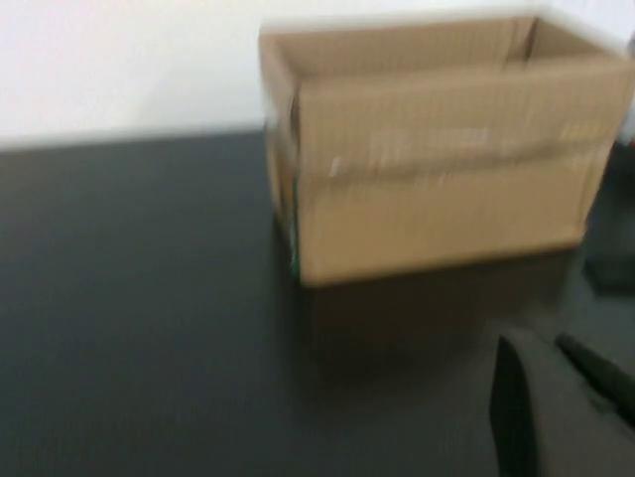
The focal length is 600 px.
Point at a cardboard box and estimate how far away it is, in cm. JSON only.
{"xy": [438, 144], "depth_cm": 32.9}
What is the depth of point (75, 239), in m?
0.413
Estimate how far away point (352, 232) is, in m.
0.358
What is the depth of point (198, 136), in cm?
55.6
